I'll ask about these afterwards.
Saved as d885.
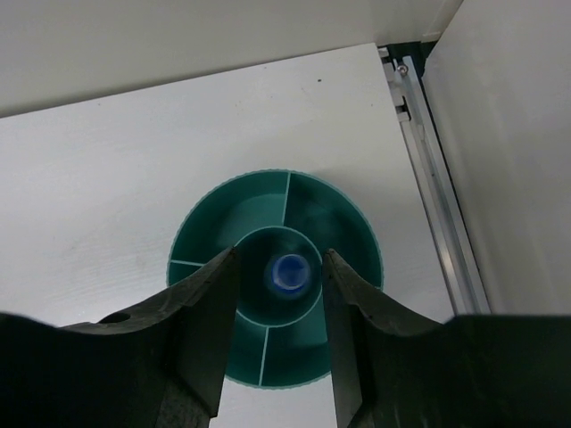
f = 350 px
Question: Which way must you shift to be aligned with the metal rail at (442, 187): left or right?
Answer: Right.

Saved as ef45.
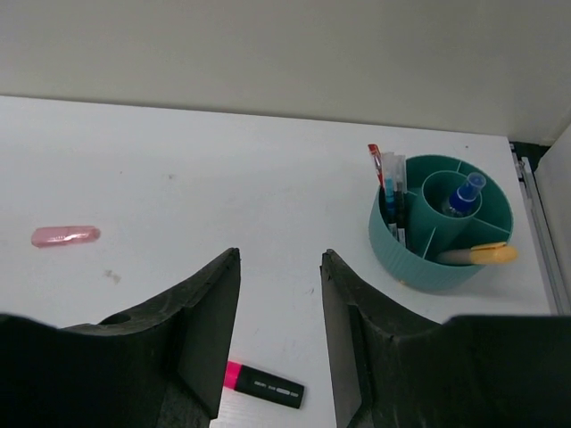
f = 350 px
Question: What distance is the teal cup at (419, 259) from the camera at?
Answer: 14.2 in.

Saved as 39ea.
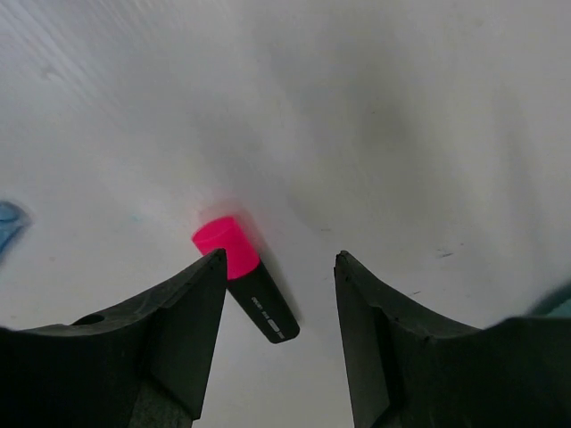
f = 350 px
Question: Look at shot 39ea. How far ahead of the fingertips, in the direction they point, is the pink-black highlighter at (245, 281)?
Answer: 0.7 in.

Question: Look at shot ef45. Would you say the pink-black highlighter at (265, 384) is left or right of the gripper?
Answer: Left.

